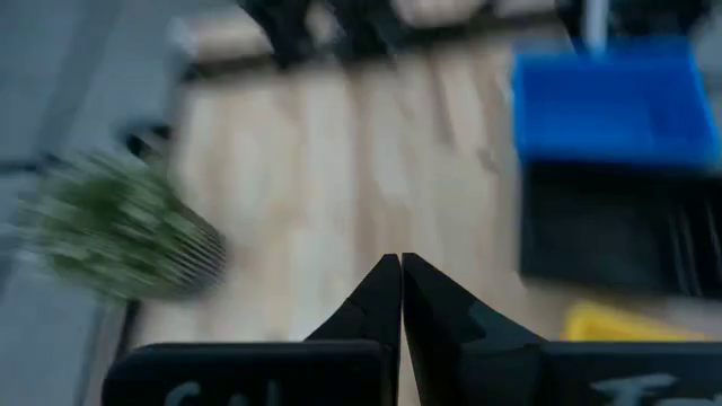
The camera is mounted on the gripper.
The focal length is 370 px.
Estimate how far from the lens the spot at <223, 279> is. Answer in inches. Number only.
20.8
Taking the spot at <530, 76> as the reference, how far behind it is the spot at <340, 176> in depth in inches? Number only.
7.9
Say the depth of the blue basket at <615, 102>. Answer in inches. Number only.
15.0
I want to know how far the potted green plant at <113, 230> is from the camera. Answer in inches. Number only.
14.2
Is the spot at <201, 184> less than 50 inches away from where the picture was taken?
Yes
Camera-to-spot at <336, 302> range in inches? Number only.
19.4
